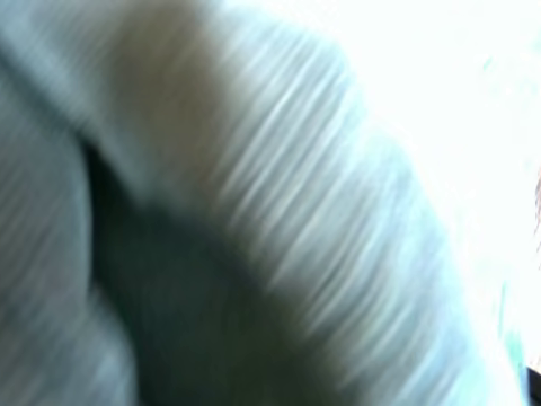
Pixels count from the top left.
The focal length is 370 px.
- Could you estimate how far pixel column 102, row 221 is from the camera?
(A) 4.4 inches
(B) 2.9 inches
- (A)
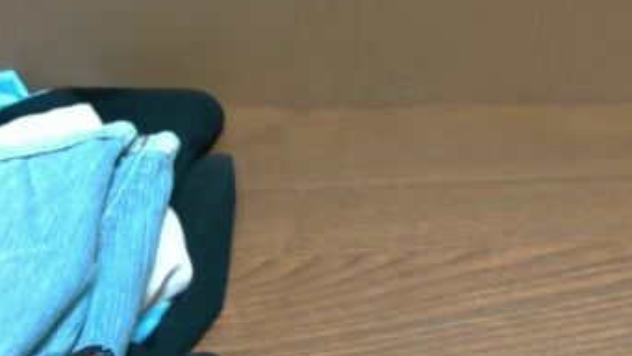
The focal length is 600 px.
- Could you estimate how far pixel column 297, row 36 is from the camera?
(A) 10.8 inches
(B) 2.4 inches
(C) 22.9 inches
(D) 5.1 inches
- (C)
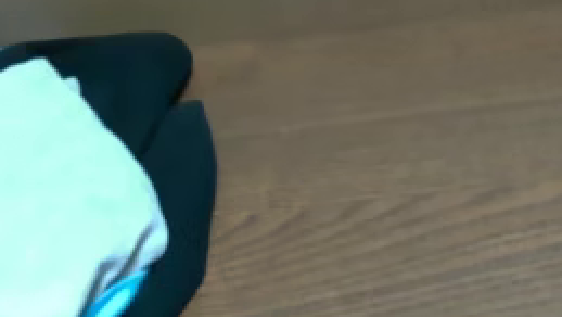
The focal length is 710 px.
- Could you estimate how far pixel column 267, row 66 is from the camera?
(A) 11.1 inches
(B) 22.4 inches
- (B)
